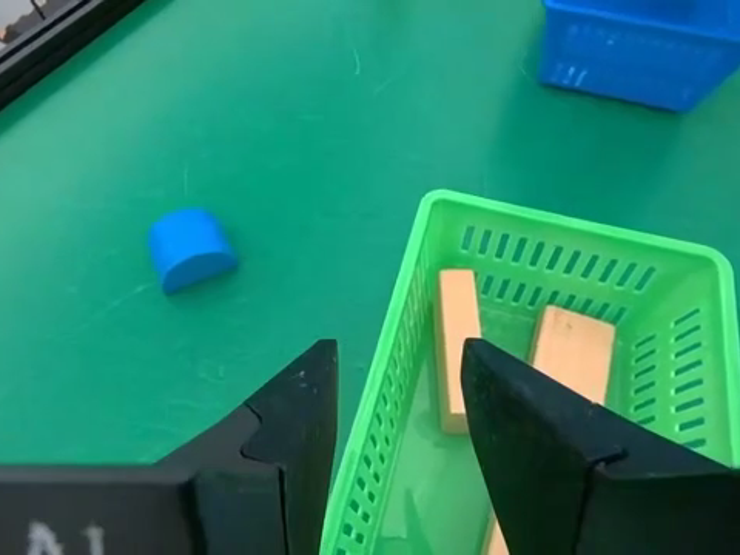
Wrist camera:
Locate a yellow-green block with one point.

I can't tell, because I don't see any yellow-green block.

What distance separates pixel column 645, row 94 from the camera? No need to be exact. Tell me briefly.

Estimated at 29 cm.

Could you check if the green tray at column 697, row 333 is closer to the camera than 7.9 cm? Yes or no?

no

